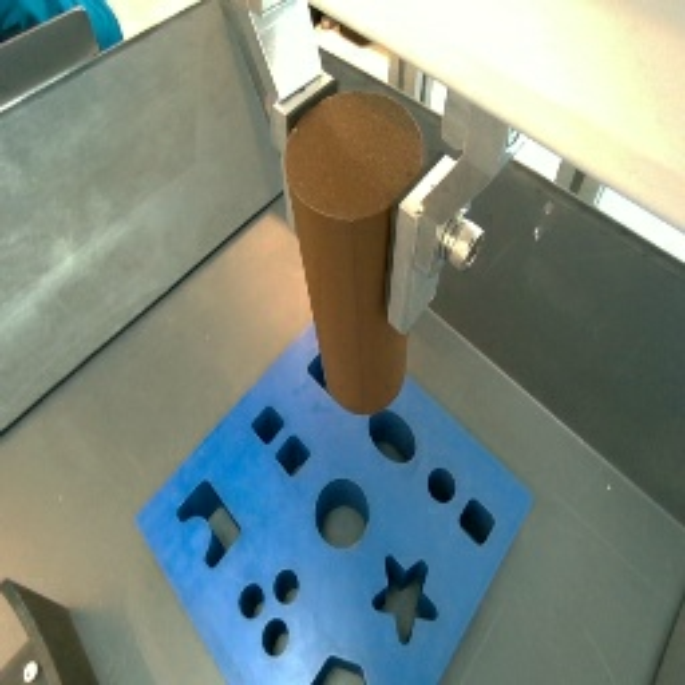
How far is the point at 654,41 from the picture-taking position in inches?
2.46

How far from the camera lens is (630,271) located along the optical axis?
0.305 m

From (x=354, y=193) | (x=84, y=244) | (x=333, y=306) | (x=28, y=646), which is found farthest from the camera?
(x=84, y=244)

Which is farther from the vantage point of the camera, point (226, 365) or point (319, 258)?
point (226, 365)

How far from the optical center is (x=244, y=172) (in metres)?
0.568

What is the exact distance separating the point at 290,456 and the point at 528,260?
0.248m

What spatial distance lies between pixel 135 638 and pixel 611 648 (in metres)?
0.385

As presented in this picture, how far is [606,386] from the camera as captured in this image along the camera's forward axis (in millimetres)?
361

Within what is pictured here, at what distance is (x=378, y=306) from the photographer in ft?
0.457

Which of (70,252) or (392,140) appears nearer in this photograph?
(392,140)

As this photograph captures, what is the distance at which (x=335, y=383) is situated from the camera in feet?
0.592

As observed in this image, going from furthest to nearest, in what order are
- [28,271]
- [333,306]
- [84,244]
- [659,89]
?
[84,244] → [28,271] → [333,306] → [659,89]

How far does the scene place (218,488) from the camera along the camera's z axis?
0.348m

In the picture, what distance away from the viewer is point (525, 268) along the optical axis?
369 millimetres

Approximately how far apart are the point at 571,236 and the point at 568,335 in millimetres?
74

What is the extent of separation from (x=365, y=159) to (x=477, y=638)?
0.324 metres

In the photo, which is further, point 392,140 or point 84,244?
point 84,244

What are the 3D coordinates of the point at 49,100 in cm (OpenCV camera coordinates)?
(-30.8, -19.6, 44.7)

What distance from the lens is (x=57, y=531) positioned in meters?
0.388

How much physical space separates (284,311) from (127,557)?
24.8 centimetres

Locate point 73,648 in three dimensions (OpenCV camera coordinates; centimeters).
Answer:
(-20.6, 18.2, 32.7)

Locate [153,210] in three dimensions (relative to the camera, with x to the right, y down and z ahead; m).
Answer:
(-0.223, -0.122, 0.512)

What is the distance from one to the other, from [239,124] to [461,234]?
520mm
